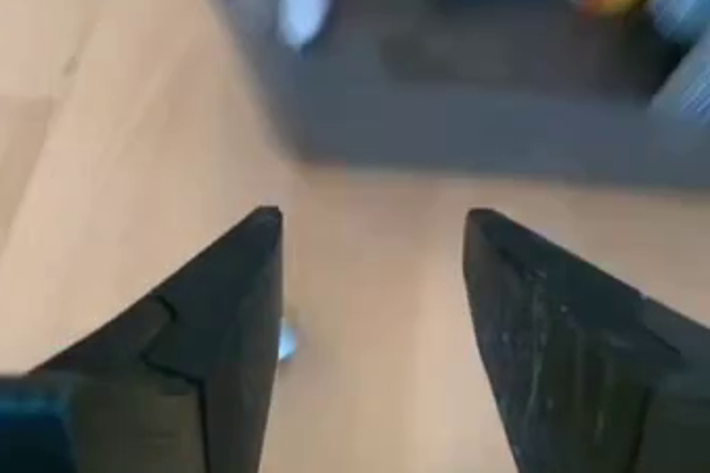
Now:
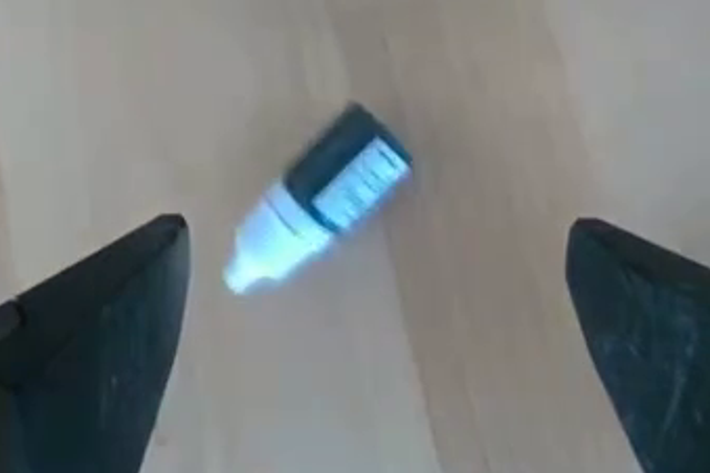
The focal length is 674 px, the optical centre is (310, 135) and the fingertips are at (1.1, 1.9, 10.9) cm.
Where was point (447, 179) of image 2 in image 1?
[321, 372]
